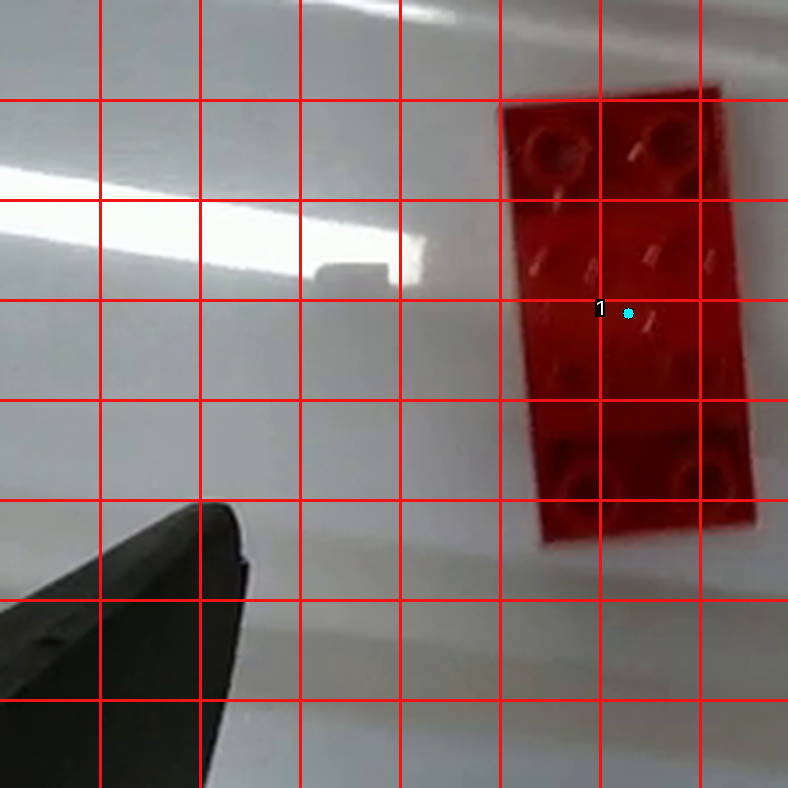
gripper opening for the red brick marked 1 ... 3.1 centimetres
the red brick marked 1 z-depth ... 19.1 centimetres
